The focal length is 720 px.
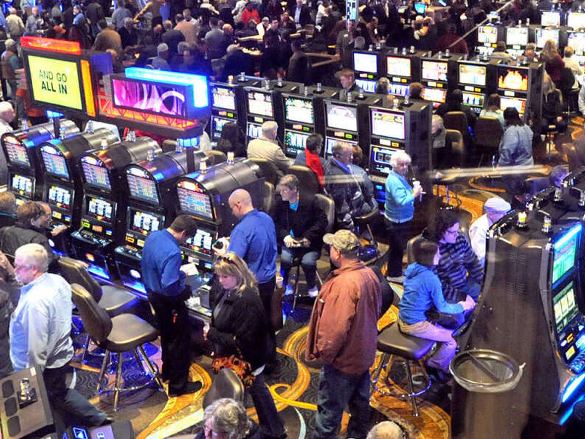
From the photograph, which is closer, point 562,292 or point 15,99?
point 562,292

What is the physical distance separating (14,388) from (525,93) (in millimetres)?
8841

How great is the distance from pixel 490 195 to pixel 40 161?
5.73 metres

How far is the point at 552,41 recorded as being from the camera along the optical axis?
11995mm

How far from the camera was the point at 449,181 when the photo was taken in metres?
9.62

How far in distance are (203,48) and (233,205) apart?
972cm

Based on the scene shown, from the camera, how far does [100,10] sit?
19.7m

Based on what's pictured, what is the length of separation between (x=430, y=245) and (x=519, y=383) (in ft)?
3.66

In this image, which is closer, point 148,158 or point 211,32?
point 148,158

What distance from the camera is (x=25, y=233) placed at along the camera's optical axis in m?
6.18

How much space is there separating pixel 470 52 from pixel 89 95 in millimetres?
10959

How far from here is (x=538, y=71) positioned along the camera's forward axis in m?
10.7

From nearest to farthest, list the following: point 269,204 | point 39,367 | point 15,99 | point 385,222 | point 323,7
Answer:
point 39,367
point 269,204
point 385,222
point 15,99
point 323,7

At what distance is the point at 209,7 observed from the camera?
21.2m

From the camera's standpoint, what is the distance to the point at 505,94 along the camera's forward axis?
1093cm

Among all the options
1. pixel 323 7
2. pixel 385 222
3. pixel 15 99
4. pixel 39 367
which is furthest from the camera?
pixel 323 7

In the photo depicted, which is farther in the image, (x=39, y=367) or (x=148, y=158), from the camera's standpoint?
(x=148, y=158)

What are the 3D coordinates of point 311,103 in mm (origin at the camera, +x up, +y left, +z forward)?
(1463, -248, 9104)

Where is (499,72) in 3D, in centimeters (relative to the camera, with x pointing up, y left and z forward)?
(226, -318, 1089)

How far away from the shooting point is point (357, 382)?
5.01 meters

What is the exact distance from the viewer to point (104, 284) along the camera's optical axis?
7.35m

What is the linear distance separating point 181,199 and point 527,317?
11.5 feet

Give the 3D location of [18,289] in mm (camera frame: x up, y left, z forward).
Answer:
(-550, 2141, 5842)
